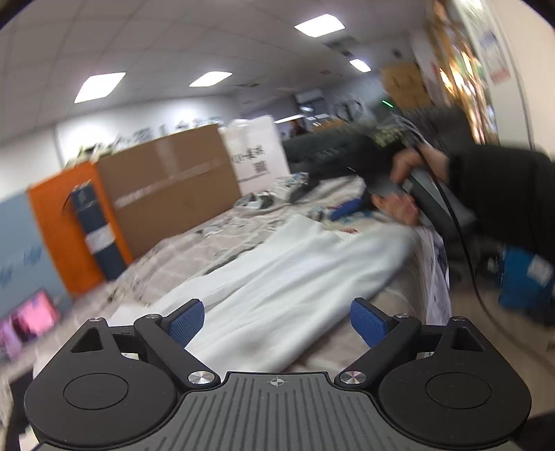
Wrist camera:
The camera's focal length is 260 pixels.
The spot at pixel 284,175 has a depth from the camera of 967 mm.
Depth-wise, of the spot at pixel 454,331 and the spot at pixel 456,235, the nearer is the spot at pixel 454,331.
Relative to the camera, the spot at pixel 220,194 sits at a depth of 783 mm.
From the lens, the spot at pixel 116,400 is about 44 mm away.
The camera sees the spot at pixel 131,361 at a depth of 60 mm.
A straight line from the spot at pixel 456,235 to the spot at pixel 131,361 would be 257 mm long.
